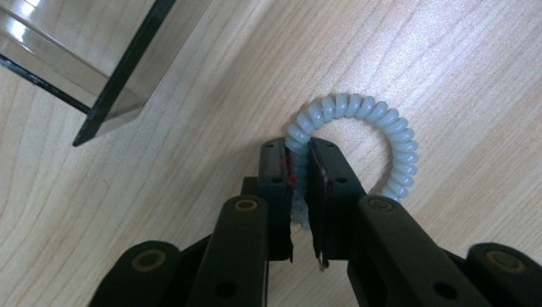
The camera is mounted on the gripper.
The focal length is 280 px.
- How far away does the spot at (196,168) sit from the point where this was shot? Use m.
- about 0.109 m
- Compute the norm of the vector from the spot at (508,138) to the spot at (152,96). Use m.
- about 0.139 m
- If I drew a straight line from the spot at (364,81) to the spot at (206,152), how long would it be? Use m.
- about 0.066 m
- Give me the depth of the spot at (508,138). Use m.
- about 0.109 m
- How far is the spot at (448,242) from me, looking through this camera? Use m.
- about 0.118 m
